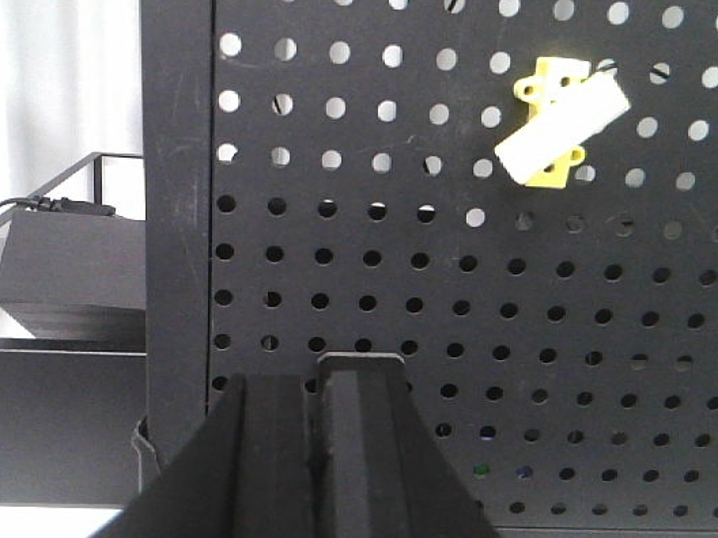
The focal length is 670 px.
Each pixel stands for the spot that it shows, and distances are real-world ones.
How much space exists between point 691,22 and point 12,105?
2.832 ft

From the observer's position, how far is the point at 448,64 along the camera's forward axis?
20.2 centimetres

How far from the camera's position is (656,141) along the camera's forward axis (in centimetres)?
21.3

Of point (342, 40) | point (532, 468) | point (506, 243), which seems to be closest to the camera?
point (342, 40)

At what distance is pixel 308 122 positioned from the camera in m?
0.201

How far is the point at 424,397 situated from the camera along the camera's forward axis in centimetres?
23.8

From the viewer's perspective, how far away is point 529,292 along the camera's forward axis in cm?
22.7

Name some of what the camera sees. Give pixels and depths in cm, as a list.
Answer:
- black box (74, 269): 26.3 cm
- yellow-and-white switch (559, 122): 19.3 cm
- pegboard (439, 306): 22.6 cm

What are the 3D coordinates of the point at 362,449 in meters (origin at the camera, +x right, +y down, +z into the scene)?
(0.000, 0.023, 0.088)

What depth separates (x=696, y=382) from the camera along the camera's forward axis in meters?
0.245

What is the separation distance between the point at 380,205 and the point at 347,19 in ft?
0.189

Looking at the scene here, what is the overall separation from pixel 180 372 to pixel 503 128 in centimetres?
13.1

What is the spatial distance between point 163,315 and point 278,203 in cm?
5.3

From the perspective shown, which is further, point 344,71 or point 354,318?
point 354,318

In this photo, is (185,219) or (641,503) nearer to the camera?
(185,219)

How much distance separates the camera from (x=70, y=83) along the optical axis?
34.90 inches

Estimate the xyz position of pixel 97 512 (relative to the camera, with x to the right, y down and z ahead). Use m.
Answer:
(-0.110, 0.102, 0.280)

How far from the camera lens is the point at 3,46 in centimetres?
82.5
